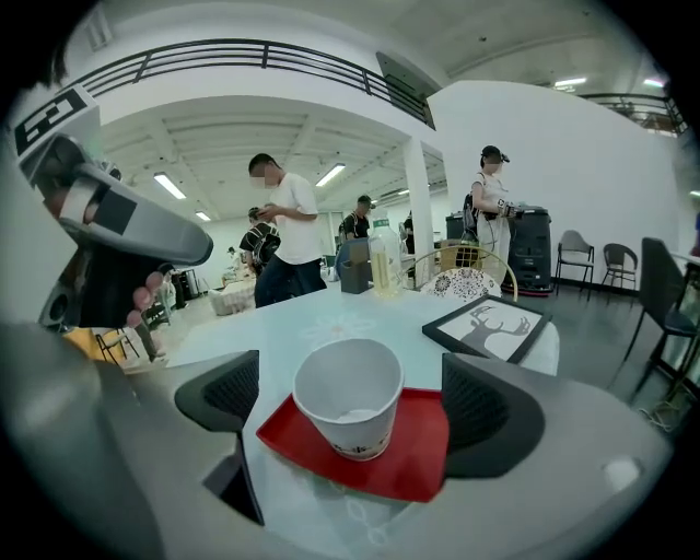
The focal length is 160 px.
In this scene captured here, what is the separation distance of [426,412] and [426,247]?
2.509 m

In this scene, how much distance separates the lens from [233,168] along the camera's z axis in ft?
8.034

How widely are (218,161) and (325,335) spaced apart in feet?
11.435

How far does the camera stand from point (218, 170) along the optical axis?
7.512 feet

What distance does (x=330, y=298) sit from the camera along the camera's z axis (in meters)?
0.511

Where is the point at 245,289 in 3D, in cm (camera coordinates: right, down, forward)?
(-121.1, 14.9, 175.8)

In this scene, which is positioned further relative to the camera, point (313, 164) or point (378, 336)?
point (313, 164)

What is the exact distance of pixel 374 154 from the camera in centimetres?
299.6

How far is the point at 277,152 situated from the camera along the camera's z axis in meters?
2.370

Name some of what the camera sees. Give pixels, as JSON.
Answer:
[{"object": "tray", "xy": [416, 448]}, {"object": "cup", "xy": [348, 393]}]

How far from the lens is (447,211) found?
169.42 inches

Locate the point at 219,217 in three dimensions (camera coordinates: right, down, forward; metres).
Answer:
(-4.095, -1.888, 4.290)

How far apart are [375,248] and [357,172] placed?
427.9cm

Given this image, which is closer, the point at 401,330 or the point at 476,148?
the point at 401,330

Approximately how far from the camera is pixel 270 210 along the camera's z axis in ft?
2.909

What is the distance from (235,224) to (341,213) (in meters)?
3.528

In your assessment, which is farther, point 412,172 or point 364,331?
point 412,172

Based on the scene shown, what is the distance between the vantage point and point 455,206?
2435 millimetres
